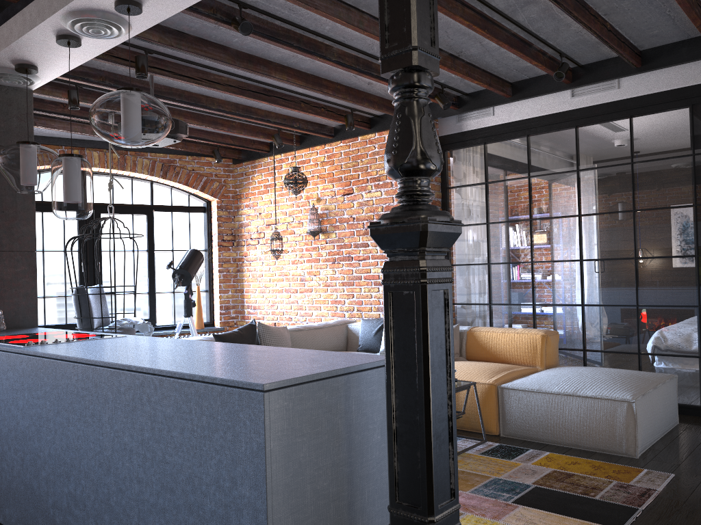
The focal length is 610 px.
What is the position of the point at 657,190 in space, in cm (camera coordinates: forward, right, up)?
(467, 236, 59)

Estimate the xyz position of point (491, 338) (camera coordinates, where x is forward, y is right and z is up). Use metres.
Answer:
(4.98, 1.15, -0.59)

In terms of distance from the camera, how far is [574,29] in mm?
4065

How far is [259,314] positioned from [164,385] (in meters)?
5.54

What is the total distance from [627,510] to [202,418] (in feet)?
6.79

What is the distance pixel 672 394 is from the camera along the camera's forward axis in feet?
13.6

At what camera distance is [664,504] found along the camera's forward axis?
286 cm

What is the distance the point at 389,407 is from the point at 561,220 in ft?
12.9

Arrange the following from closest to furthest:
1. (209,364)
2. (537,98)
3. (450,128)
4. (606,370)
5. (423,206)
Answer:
(423,206), (209,364), (606,370), (537,98), (450,128)

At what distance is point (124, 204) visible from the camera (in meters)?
7.28

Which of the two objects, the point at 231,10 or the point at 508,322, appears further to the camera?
the point at 508,322

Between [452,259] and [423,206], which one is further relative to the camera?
[452,259]

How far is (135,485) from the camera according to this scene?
2038 millimetres

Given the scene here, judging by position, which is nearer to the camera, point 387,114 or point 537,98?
point 537,98

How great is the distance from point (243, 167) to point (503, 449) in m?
5.06

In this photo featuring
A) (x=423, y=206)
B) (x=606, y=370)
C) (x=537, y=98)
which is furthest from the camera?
(x=537, y=98)

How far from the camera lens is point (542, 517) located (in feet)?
8.95

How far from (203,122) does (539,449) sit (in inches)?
165

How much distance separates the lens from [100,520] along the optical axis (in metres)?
2.20

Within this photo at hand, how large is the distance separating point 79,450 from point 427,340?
1501mm

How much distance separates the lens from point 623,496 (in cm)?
294

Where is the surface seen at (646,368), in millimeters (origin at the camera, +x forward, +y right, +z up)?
(4731, 2307, -799)

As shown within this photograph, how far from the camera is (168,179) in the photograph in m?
7.26
